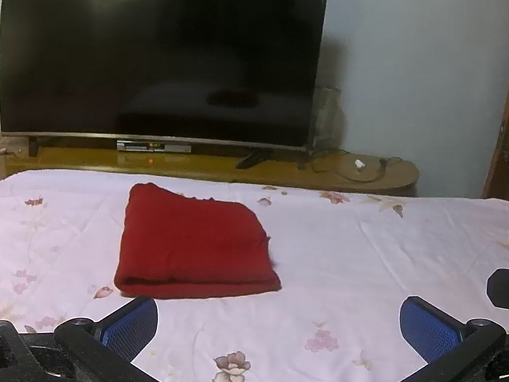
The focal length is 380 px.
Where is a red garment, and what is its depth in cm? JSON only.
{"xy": [181, 246], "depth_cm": 49.8}
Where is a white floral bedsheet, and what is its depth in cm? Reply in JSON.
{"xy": [27, 253], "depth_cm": 41.9}
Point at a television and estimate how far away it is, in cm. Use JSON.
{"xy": [165, 43], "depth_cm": 109.6}
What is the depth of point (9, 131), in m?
1.138
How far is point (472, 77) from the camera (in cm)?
145.8
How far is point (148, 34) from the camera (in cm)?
107.6
